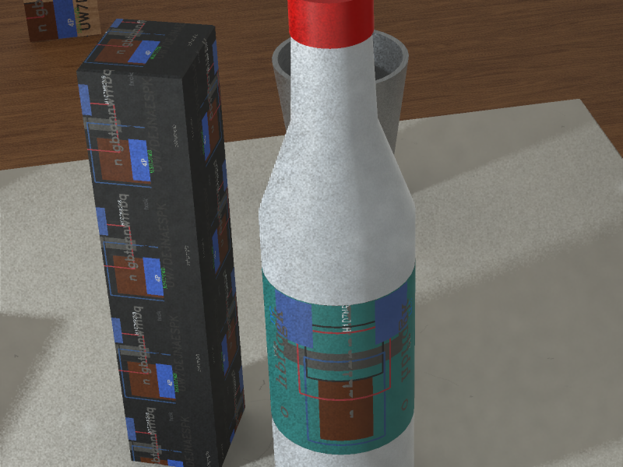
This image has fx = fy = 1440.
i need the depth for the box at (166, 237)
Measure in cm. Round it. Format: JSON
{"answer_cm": 56}
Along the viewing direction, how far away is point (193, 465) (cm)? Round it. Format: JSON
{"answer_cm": 63}
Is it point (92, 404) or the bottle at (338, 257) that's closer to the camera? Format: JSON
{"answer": "bottle at (338, 257)"}
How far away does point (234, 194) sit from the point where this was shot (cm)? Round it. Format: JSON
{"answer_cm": 82}
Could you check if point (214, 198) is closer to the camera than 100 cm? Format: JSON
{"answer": true}
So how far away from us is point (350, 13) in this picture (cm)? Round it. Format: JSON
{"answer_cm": 49}
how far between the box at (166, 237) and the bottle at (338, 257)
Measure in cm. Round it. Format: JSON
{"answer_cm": 8}
